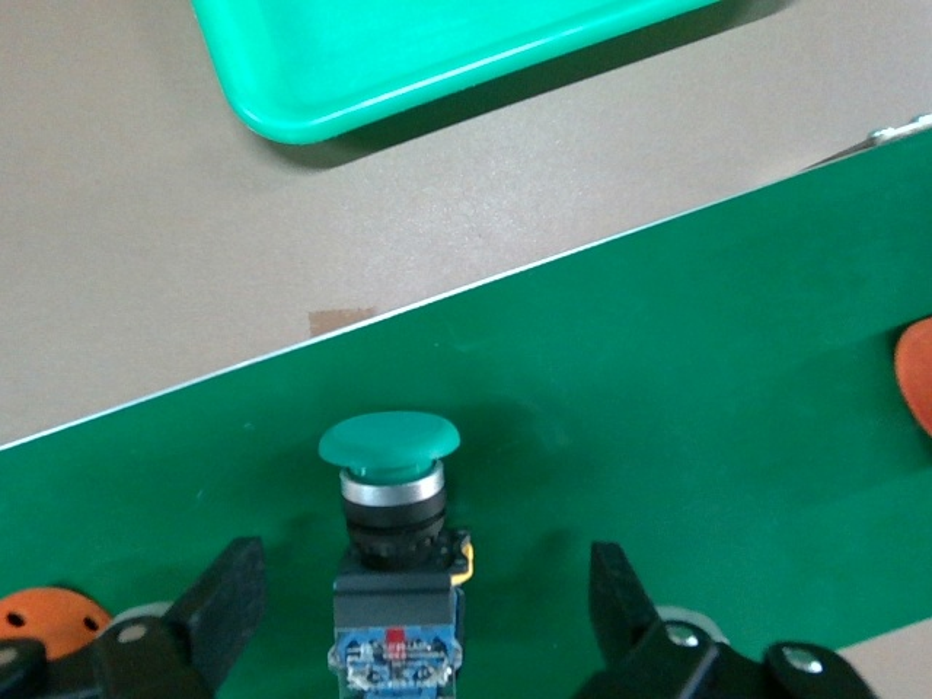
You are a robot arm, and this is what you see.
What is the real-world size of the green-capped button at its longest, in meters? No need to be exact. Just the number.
0.04
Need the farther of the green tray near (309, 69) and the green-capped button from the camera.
green tray
